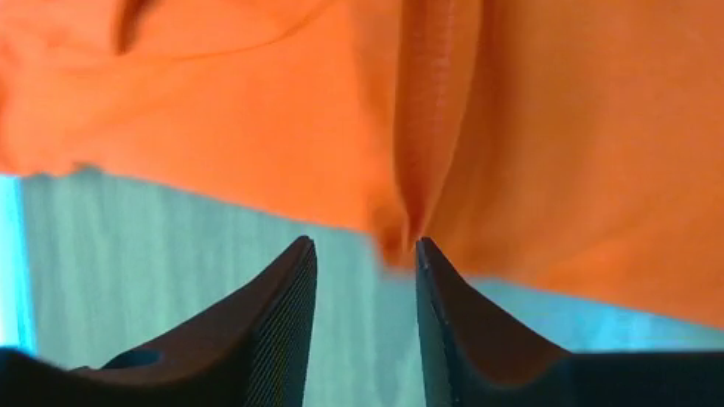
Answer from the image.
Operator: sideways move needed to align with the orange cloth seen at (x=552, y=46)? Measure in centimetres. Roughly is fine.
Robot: right by 6
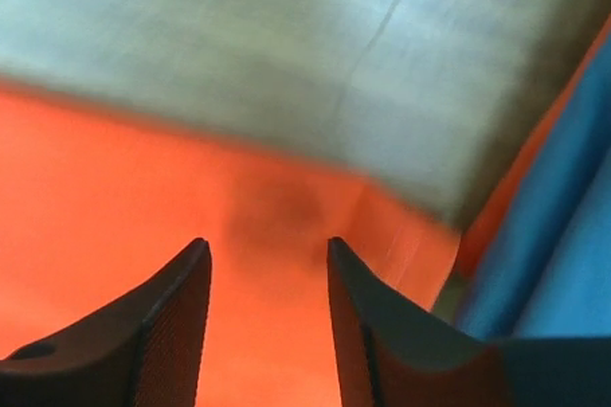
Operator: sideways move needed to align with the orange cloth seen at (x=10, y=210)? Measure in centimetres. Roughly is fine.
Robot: left by 8
